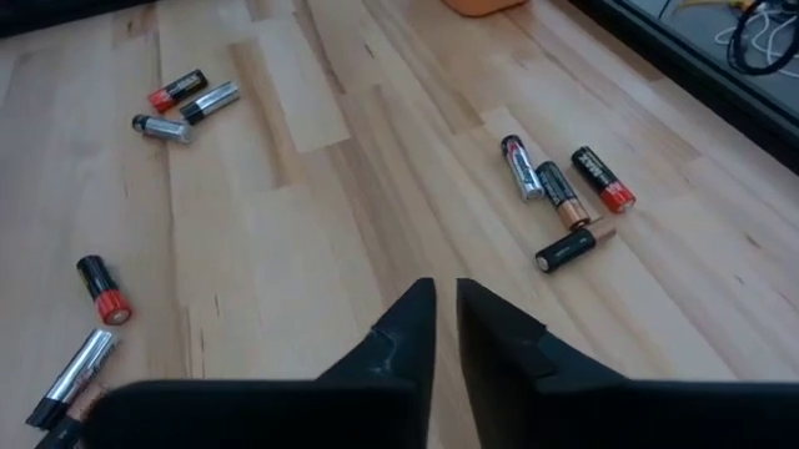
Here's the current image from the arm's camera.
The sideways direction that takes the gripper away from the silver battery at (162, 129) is right.
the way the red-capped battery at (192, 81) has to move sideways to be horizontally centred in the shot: right.
